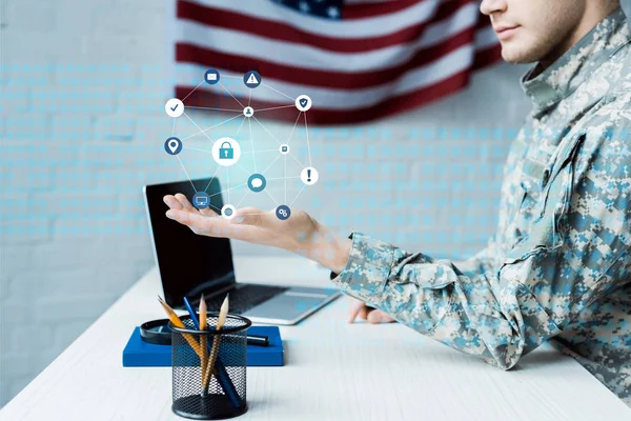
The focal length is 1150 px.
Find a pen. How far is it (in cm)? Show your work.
Position in the image: (218, 365)
Edge pixels: (184, 297), (238, 406)
Span in pixels = √((238 - 184)² + (406 - 297)²) = 122 px
True span ≈ 14.1 cm
Distance = focal length · true span / span in pixels = 1150 · 14.1 / 122 = 132.9 cm
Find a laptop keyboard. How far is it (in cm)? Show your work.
Position in the image: (245, 297)
Edge pixels: (206, 305), (288, 288)
Span in pixels = √((288 - 206)² + (305 - 288)²) = 84 px
True span ≈ 13.7 cm
Distance = focal length · true span / span in pixels = 1150 · 13.7 / 84 = 187.6 cm
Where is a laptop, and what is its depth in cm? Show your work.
Position in the image: (216, 266)
Edge pixels: (144, 197), (298, 321)
Span in pixels = √((298 - 144)² + (321 - 197)²) = 198 px
True span ≈ 31.5 cm
Distance = focal length · true span / span in pixels = 1150 · 31.5 / 198 = 183.0 cm
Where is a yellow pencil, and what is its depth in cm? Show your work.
Position in the image: (217, 339)
Edge pixels: (204, 388), (228, 294)
Span in pixels = √((228 - 204)² + (388 - 294)²) = 97 px
True span ≈ 11.4 cm
Distance = focal length · true span / span in pixels = 1150 · 11.4 / 97 = 135.2 cm
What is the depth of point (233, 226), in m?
1.44
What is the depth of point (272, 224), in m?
1.46
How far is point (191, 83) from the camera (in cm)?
237.1
